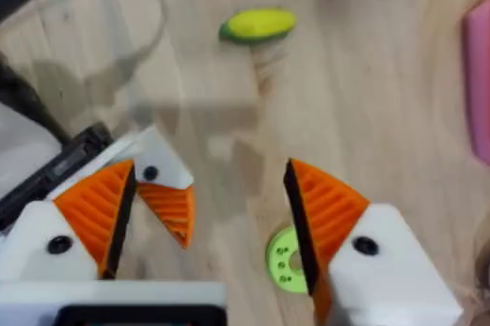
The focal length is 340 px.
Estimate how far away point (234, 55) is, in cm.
42.4
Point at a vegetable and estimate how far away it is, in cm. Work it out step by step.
Position in the image: (257, 25)
Opposite edges: (220, 28), (294, 25)
Size in pixels = √((294 - 220)² + (28 - 25)²) = 74 px
True size ≈ 8.8 cm
Distance = focal length · true size / size in pixels = 340 · 8.8 / 74 = 40.4 cm
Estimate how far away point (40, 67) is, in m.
0.401
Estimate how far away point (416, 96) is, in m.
0.459
